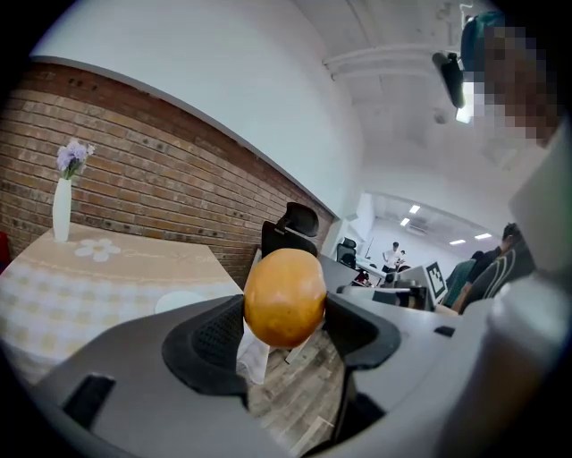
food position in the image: (284, 296)
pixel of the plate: (181, 302)
